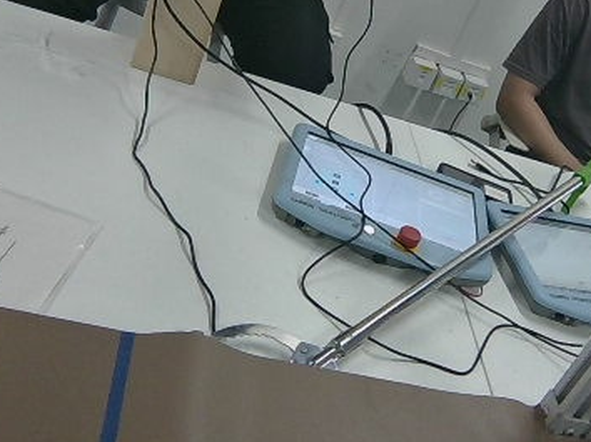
1. Along the viewing direction, how far away is point (146,107) in inches? Return JSON.
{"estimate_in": 42.0}
2. What's the length of the vector from point (146,107) to point (189,199) in inches? Return JSON.
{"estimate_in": 7.5}
3. What distance separates point (196,372) from the camera in inches? Return JSON.
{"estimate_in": 23.8}
4. Guess how far point (298,282) is from the lens. Use inches. Return JSON.
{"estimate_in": 35.2}
5. please estimate depth for point (189,199)
Use inches. Return JSON.
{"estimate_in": 37.3}
6. Need to know if point (573,254) is further from the camera than point (294,50). Return JSON.
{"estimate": false}
7. Tell me how far into the scene point (563,190) sits, measured from the camera. Use inches. Return JSON.
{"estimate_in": 45.9}
8. Now find how far point (294,50) is from point (563,190). Use inches. Return JSON.
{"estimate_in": 20.6}
